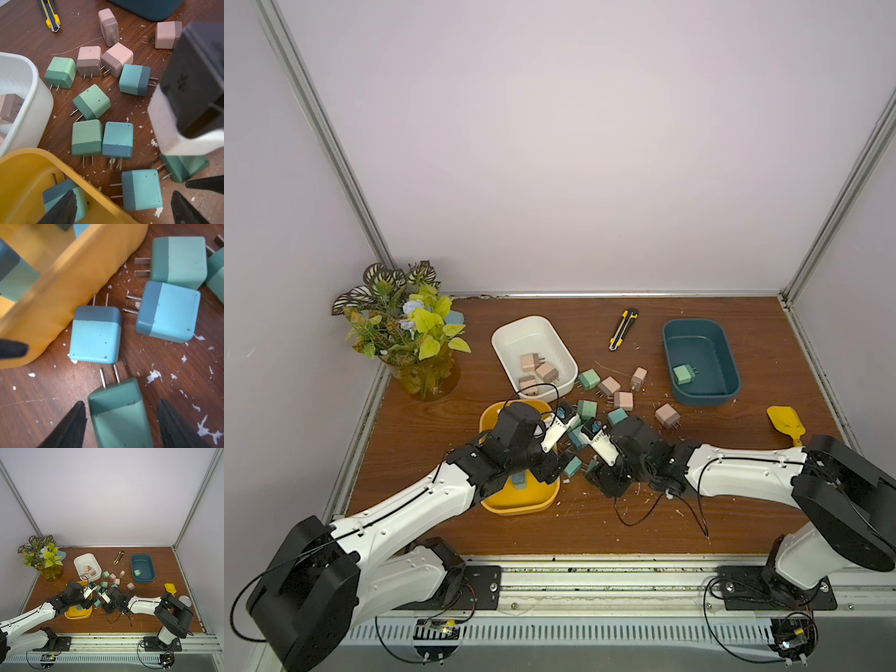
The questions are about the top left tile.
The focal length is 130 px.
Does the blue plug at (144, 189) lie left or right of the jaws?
Right.
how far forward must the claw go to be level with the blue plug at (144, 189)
I'd say 1.4 in.
